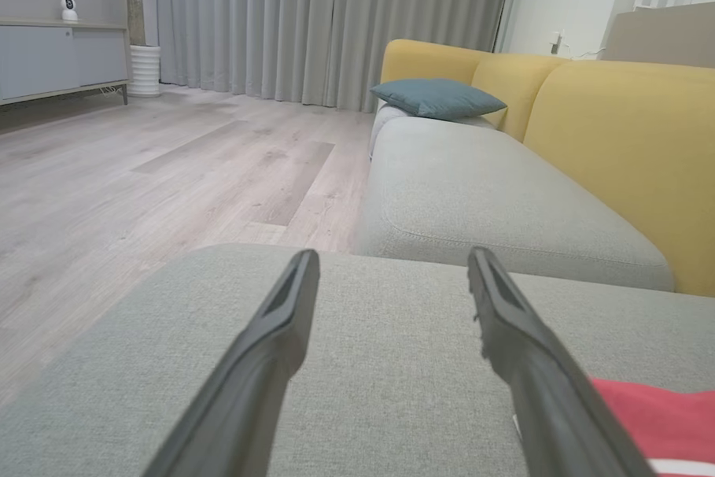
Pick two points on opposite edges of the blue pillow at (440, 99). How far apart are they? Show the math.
Physical size ≈ 54.5 cm
Endpoints: (382, 99), (498, 99)
Size in pixels = 498 - 382 = 116 px
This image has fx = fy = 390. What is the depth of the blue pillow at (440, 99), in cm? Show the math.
Distance = focal length × physical size / size in pixels = 390 × 54.5 / 116 = 183.2 cm
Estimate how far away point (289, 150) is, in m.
2.157
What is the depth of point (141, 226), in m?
1.179
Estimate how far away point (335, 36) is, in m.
3.478
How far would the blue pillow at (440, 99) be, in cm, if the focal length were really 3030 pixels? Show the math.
Distance = focal length × physical size / size in pixels = 3030 × 54.5 / 116 = 1423.6 cm
